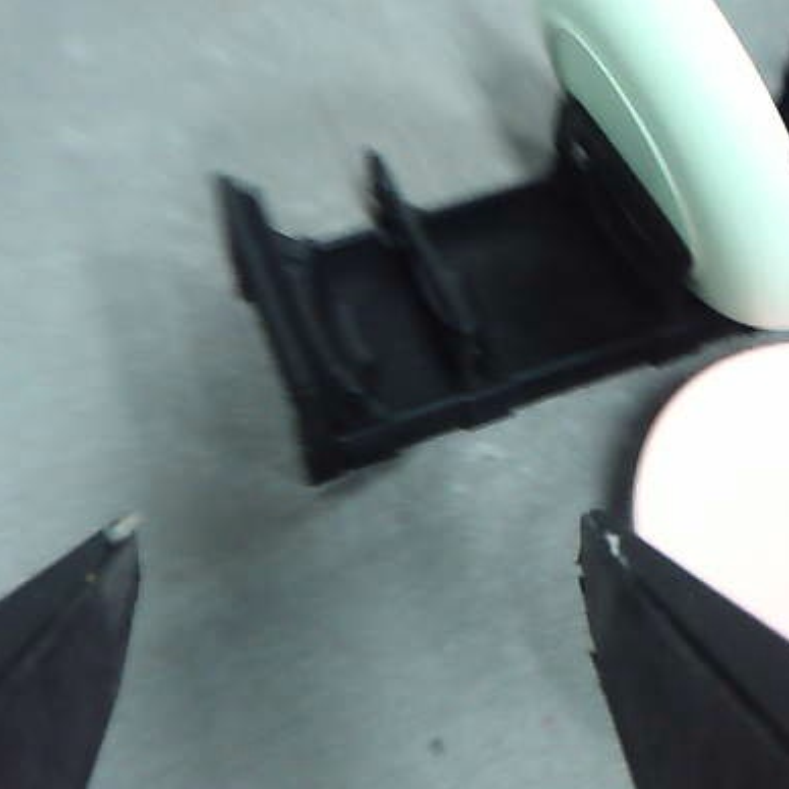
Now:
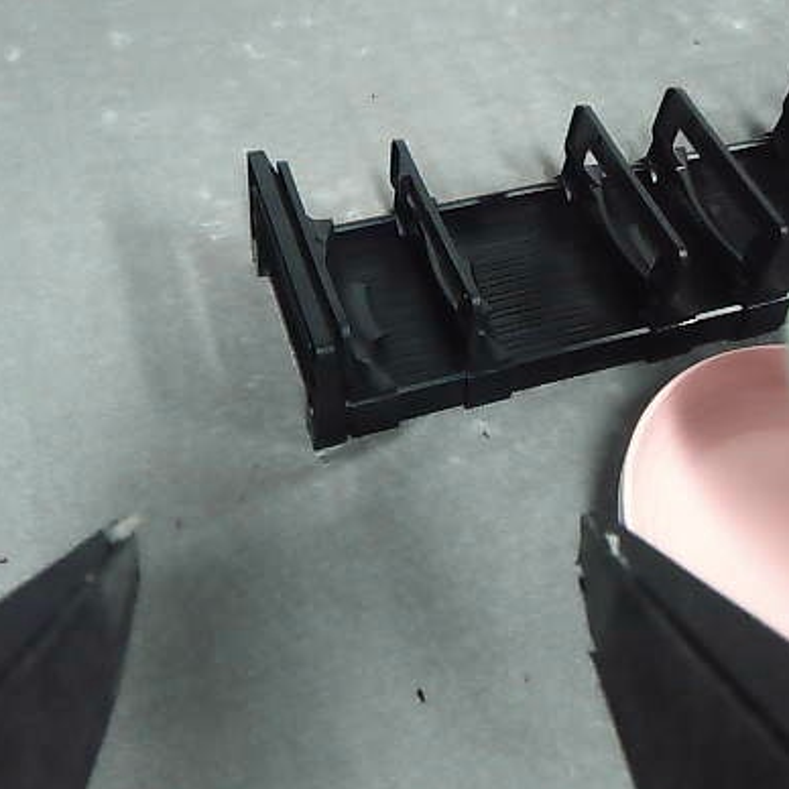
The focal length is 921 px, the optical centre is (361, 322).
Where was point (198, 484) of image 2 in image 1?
[189, 534]
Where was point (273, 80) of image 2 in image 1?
[243, 84]
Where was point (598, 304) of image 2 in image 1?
[600, 307]
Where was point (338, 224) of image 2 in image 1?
[319, 243]
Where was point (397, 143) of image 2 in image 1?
[374, 154]
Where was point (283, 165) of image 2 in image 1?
[253, 188]
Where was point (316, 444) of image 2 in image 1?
[311, 480]
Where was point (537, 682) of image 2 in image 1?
[558, 724]
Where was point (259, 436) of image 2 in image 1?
[250, 476]
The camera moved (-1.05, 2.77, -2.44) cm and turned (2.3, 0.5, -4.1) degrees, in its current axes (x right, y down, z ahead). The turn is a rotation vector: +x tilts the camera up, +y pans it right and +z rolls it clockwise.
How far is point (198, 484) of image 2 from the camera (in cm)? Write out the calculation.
Match in image 1: (189, 534)
Lens distortion: small
With the camera's turn undone = (189, 534) rotated by (-2.3, -0.5, 4.1) degrees = (163, 560)
Parallax in y = 560 − 484 = 76 px
Pixels from centre = 560 − 322 = 238 px
Depth = (focal length × move down − pixels from centre × move ahead) ÷ parallax = (921 × 2.77 − 238 × (-2.44)) ÷ 76 = (2551.17 − (-580.72)) ÷ 76 = 3131.89 ÷ 76 = 41.2 cm
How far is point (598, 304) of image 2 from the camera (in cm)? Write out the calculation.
Match in image 1: (600, 307)
Lens distortion: small
With the camera's turn undone = (600, 307) rotated by (-2.3, -0.5, 4.1) degrees = (591, 361)
Parallax in y = 361 − 304 = 57 px
Pixels from centre = 361 − 322 = 39 px
Depth = (focal length × move down − pixels from centre × move ahead) ÷ parallax = (921 × 2.77 − 39 × (-2.44)) ÷ 57 = (2551.17 − (-95.16)) ÷ 57 = 2646.33 ÷ 57 = 46.4 cm
